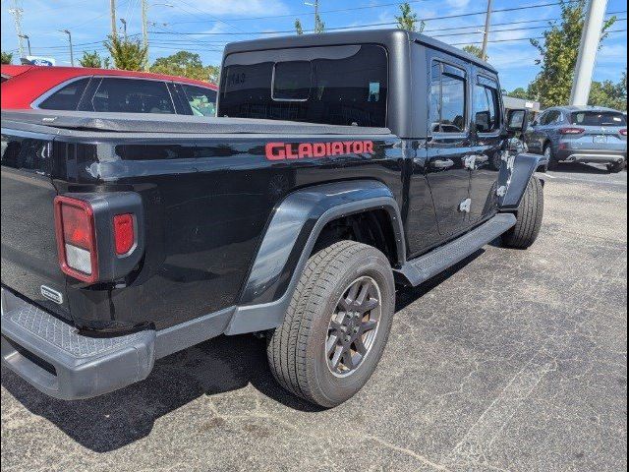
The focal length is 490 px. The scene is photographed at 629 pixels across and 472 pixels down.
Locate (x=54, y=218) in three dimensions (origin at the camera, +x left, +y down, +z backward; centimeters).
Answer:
(86, -6, -163)

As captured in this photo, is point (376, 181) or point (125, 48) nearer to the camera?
point (376, 181)

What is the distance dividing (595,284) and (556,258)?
2.73 ft

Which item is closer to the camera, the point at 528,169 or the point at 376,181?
the point at 376,181

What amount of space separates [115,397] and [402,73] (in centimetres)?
245

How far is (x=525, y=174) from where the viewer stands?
5.23 metres

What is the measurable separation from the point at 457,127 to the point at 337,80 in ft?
3.43

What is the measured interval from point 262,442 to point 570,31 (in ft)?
76.7

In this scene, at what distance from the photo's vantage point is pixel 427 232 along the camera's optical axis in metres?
3.44

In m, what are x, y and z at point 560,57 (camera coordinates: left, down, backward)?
(-10.60, -7.68, -21.20)

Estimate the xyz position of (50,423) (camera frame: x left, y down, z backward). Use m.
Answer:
(1.24, 0.88, -2.30)

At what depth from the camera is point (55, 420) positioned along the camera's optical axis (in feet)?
7.67

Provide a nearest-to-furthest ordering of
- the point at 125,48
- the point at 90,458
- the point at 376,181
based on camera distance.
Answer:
the point at 90,458 < the point at 376,181 < the point at 125,48

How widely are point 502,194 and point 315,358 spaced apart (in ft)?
11.6

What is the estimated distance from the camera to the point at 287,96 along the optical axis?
3570 millimetres

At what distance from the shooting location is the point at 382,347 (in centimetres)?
284

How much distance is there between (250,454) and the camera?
7.23ft

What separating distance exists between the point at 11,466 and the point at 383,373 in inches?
74.4

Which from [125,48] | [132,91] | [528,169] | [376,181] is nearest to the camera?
[376,181]

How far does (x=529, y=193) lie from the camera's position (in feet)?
17.7

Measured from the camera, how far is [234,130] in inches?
79.0

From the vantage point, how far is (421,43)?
3.15 meters

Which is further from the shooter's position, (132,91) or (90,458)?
(132,91)
